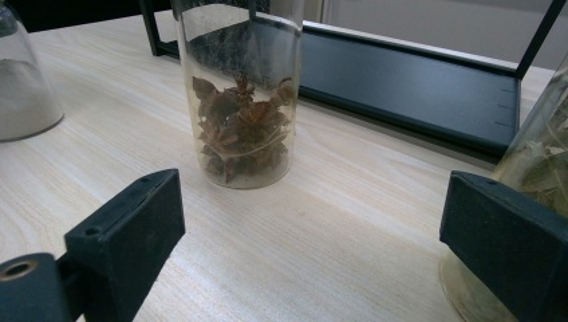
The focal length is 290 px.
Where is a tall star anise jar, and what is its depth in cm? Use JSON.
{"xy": [237, 34], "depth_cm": 13.2}
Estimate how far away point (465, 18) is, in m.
1.309
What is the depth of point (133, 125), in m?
0.237
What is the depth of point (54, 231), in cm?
15.2
